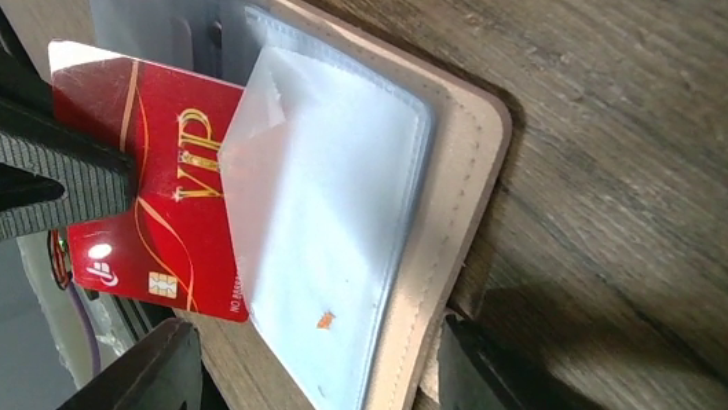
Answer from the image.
Operator: left/right distance from the fingertips to the red VIP card at (164, 252)
(in centimeters)
Robot: Around 4.2 centimetres left.
Operator: From this vantage point, how far off is the red VIP card at (164, 252) in centimeters?
Robot: Its depth is about 14.4 centimetres.
